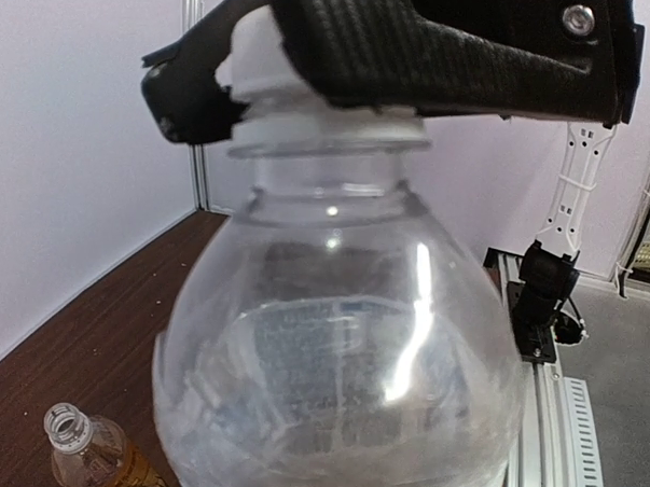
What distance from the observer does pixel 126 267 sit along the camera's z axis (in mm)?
627

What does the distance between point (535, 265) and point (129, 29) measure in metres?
0.815

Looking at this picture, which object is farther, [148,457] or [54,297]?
[54,297]

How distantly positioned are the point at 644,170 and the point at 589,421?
1.633 feet

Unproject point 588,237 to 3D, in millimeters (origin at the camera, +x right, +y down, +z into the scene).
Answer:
(542, -17, 613)

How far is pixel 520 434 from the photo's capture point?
344 mm

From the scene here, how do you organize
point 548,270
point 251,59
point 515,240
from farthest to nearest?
point 515,240
point 548,270
point 251,59

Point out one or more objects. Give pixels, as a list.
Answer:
- bottle (336, 343)

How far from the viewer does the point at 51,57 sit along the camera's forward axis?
418 mm

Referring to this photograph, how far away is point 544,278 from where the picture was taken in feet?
1.448

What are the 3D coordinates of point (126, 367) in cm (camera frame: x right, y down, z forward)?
(-26.9, 16.6, 42.0)

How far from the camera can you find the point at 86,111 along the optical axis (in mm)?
519

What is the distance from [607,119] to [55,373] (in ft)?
1.938

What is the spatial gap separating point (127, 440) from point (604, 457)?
50.2cm

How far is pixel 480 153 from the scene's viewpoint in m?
0.645

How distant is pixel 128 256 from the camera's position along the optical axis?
0.662m

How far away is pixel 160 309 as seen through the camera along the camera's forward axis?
20.91 inches
